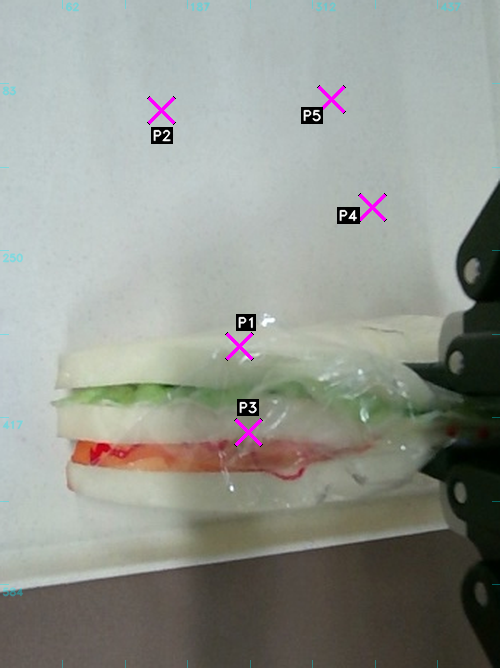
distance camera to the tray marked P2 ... 22cm
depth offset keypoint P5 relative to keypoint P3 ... 9cm
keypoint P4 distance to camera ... 23cm
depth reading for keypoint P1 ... 15cm
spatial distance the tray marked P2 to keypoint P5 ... 7cm
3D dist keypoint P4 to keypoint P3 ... 13cm
